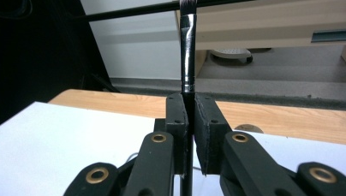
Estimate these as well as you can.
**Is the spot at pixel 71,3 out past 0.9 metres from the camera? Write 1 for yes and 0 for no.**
1

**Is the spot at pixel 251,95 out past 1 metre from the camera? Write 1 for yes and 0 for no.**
1

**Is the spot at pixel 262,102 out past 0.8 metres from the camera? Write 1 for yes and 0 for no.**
1

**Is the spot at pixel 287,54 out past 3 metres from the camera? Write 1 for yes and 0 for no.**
0

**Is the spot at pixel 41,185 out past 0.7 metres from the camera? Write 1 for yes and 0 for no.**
0

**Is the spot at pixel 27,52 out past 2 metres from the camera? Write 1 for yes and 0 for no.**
0

